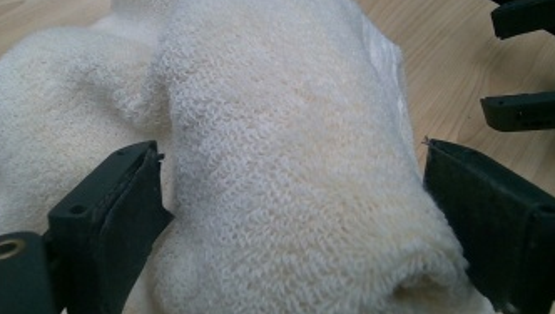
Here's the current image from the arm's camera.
Pixel (512, 207) closer than 50 mm to the lens? (yes/no)
=> No.
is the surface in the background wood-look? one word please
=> yes
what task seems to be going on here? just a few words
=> gripping or folding a towel
Hey, which is nearer the camera, pixel (336, 114) or pixel (482, 75)?
=> pixel (336, 114)
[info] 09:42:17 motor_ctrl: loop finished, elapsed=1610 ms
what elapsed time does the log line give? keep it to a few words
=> 1610 ms
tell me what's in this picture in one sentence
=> a fluffy cream-coloured towel is bunched up between dark gripper fingers, with a light wood-grain surface behind it.
The towel at (276, 134) closer than 37 mm to the lens? (yes/no)
=> No.
